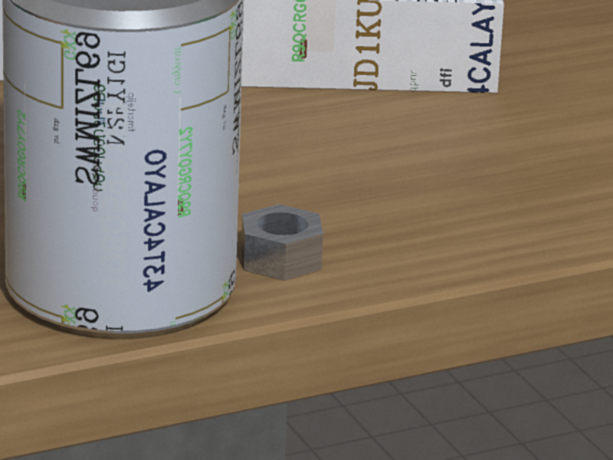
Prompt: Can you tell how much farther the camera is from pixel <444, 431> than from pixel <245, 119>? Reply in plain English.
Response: Seen from the camera, pixel <444, 431> lies further off than pixel <245, 119> by about 1434 mm.

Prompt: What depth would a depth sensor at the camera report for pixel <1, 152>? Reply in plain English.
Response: Along the camera's viewing axis, pixel <1, 152> is 1011 mm out.

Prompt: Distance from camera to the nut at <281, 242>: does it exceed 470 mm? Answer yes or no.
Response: yes

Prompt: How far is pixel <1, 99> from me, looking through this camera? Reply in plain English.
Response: Pixel <1, 99> sits 1052 mm from the camera.

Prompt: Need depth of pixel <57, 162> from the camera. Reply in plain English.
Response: The distance from the camera to pixel <57, 162> comes out to 864 mm.

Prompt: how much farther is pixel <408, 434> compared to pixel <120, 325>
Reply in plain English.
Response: Seen from the camera, pixel <408, 434> lies further off than pixel <120, 325> by about 1587 mm.

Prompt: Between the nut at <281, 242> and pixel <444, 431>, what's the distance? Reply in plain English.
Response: Between the nut at <281, 242> and pixel <444, 431>, the distance is 1568 mm.

